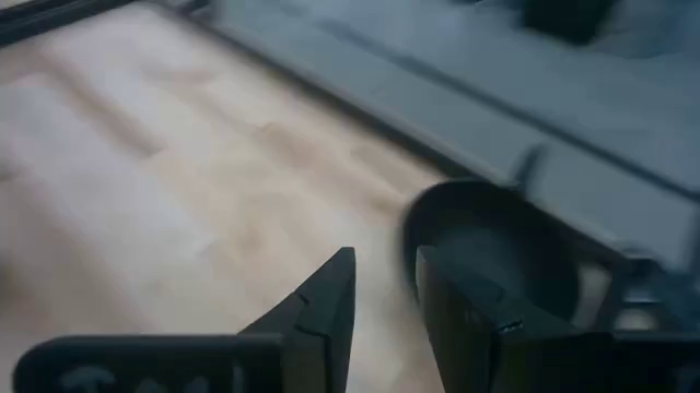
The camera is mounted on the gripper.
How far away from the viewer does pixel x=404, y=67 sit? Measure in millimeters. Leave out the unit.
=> 2084
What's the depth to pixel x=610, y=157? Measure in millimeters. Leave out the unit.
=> 1699
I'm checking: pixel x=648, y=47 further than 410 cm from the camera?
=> No.
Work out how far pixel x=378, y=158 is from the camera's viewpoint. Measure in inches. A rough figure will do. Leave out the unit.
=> 17
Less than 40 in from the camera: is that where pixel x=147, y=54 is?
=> Yes.
